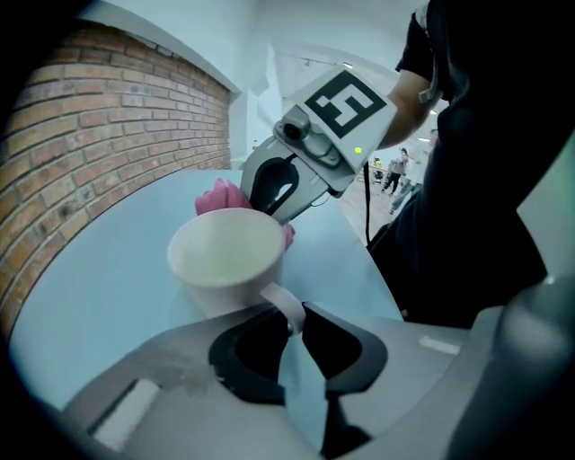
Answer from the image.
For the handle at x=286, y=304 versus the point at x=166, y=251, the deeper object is the point at x=166, y=251.
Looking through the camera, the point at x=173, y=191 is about 36.7 cm away.
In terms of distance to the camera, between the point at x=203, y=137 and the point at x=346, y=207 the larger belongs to the point at x=346, y=207.
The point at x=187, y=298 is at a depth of 13.1 cm.
